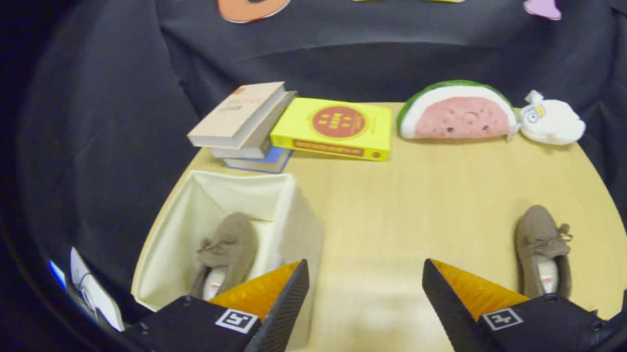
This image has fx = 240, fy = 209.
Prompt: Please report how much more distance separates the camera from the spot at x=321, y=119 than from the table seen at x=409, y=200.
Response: Relative to the camera, the spot at x=321, y=119 is deeper than the table seen at x=409, y=200 by 5.5 in.

